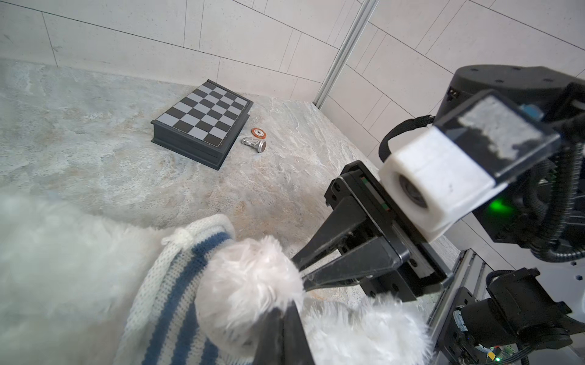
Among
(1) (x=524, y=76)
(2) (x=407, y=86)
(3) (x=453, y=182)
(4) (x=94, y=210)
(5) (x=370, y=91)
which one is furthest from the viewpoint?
(5) (x=370, y=91)

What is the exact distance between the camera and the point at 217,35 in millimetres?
531

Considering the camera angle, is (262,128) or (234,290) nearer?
(234,290)

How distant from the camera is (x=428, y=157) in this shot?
0.08m

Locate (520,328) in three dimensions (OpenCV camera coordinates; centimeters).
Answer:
(35.4, 18.4, 30.1)

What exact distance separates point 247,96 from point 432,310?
2.278ft

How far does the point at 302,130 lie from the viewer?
0.66 meters

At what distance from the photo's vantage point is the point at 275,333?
0.07 metres

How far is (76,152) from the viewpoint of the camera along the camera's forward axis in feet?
0.98

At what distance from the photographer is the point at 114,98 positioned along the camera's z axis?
398 millimetres

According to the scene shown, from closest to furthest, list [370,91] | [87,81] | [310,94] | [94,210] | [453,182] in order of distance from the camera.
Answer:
[453,182] → [94,210] → [87,81] → [370,91] → [310,94]

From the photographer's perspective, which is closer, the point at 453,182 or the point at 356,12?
the point at 453,182

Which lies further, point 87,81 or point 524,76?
point 87,81

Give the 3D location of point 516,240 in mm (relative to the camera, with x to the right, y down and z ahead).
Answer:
(198, 36, 172)

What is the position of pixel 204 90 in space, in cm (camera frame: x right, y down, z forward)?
(-18.5, -23.0, 48.3)

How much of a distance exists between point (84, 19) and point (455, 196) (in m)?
0.63

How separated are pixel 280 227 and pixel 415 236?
248 millimetres

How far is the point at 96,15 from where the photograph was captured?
1.297ft

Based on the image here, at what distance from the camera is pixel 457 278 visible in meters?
0.49

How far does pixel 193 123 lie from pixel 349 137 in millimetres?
650

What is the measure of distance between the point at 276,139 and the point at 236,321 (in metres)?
0.51

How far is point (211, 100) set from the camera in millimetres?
467

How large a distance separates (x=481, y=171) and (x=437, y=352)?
0.41 metres
